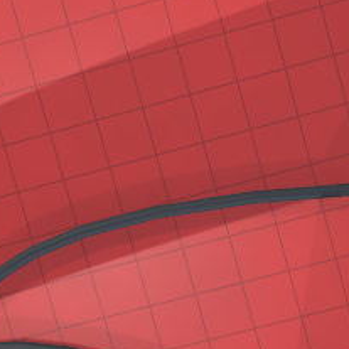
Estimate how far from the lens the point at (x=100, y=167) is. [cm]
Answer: About 31.4 centimetres.
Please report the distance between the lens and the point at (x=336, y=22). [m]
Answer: 0.284 metres, roughly.
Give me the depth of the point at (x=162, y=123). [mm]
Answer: 305 millimetres or so.
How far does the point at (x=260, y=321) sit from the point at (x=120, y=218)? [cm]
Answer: About 8.5 centimetres apart.
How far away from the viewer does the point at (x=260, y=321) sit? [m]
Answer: About 0.305 metres from the camera.
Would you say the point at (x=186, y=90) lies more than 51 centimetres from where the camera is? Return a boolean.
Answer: False
